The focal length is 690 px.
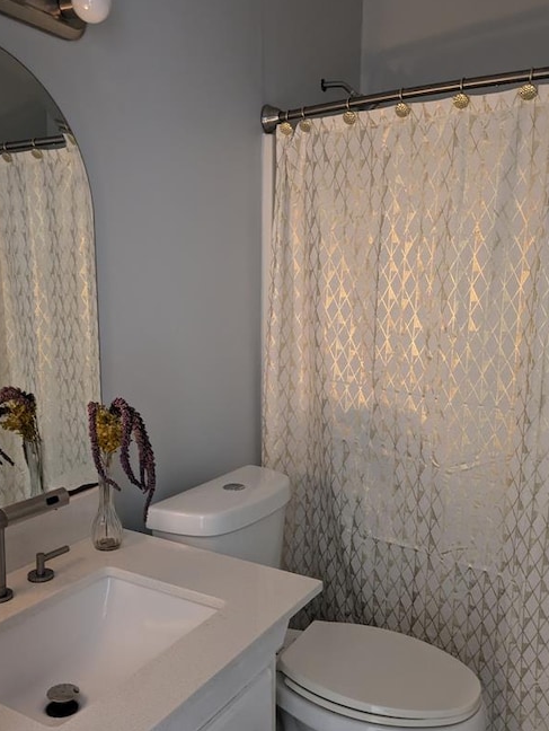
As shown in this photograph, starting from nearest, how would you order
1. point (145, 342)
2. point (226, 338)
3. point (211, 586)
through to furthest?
point (211, 586) → point (145, 342) → point (226, 338)

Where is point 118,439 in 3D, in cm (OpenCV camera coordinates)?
(-33, 16, 145)

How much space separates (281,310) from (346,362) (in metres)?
0.26

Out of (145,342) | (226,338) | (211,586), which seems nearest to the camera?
(211,586)

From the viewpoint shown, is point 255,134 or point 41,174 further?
point 255,134

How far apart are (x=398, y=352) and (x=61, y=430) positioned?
985 mm

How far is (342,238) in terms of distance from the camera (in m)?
2.06

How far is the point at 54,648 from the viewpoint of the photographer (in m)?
1.27

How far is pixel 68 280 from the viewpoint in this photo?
1.50 m

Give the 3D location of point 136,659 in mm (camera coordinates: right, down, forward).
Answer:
(-266, 567, 1302)

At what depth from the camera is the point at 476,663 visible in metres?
2.01

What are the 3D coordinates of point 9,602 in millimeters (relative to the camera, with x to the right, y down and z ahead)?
(-491, 440, 1249)

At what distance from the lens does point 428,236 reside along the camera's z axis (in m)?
1.93

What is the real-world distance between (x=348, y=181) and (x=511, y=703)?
62.3 inches

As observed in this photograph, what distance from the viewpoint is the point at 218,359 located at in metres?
2.04

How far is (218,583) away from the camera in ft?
4.42

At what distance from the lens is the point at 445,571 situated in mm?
2021

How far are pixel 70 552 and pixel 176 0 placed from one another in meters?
1.37

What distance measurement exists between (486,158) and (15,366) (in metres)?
1.28

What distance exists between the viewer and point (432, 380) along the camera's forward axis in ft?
6.44

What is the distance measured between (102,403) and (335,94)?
1.56m

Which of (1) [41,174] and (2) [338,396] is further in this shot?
(2) [338,396]
